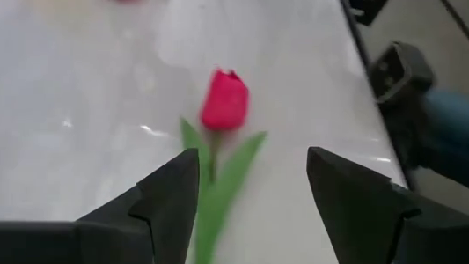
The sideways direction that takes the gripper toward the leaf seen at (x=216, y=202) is left.
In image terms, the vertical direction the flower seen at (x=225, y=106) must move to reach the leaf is down.
